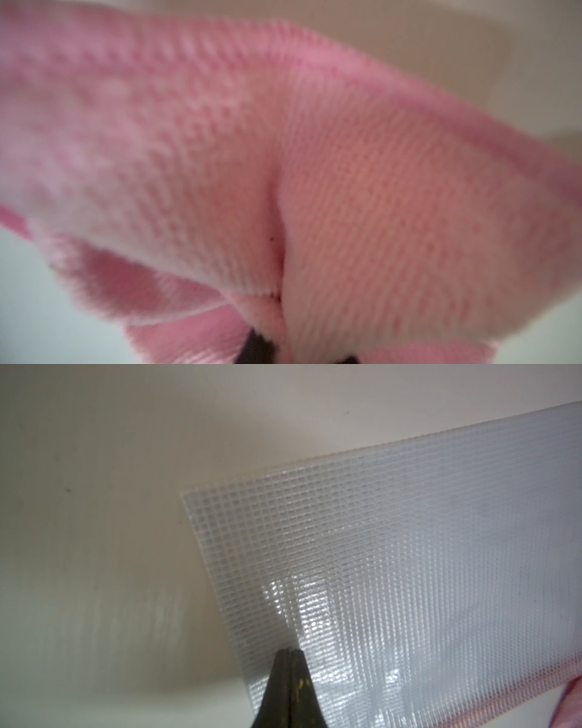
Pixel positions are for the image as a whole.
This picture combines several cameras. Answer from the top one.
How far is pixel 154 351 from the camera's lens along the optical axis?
89mm

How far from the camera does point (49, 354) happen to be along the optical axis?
0.381 ft

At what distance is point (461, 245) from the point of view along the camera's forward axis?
0.266ft

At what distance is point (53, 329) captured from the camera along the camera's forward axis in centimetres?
10.7

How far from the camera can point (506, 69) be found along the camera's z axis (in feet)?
0.20

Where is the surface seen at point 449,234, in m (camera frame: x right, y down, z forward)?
(0.063, 0.020, 0.081)

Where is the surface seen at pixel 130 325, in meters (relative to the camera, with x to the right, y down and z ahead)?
(-0.073, 0.062, 0.092)

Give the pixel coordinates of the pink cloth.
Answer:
[315,188]

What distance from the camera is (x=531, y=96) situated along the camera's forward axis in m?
0.07

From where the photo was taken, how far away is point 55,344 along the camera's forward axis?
4.38 inches

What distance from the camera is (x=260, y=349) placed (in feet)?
0.21
